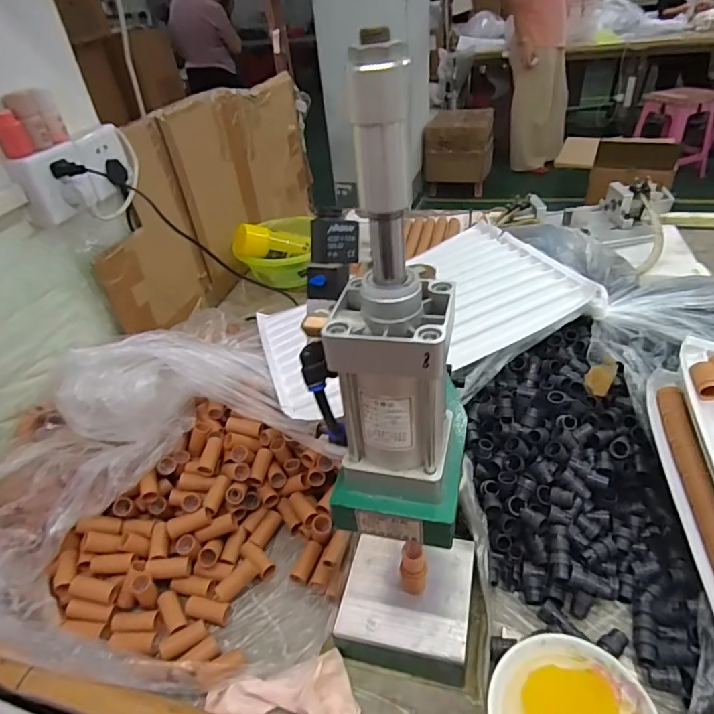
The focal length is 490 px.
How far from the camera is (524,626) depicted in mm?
499

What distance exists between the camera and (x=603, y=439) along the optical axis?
591 mm

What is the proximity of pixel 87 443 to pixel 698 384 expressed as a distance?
709 mm

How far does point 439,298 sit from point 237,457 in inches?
15.63

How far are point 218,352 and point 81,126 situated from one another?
1.271ft

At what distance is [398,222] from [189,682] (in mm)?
467

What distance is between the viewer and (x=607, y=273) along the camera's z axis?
754mm

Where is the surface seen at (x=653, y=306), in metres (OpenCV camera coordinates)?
(0.417, -0.071, 0.696)

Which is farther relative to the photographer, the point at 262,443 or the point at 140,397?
the point at 262,443

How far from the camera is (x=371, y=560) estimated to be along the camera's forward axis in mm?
519

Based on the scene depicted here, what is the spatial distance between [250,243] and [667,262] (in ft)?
2.686

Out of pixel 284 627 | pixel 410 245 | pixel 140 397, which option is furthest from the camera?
pixel 410 245

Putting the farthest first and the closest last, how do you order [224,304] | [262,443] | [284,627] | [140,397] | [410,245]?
1. [410,245]
2. [224,304]
3. [262,443]
4. [140,397]
5. [284,627]

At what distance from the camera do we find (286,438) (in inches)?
24.44

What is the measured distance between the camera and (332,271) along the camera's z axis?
13.28 inches

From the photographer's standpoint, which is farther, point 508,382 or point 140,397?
point 508,382

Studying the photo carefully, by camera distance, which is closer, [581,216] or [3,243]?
[3,243]

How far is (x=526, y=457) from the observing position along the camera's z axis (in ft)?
1.915

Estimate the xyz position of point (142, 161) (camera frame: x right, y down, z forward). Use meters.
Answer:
(-0.364, -0.332, 0.838)

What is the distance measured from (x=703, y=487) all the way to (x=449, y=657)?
30.4 cm

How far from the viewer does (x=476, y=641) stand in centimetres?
48.1

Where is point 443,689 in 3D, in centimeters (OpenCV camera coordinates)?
(8.1, 31.0, 46.0)

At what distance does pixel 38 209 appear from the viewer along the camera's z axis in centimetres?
64.6
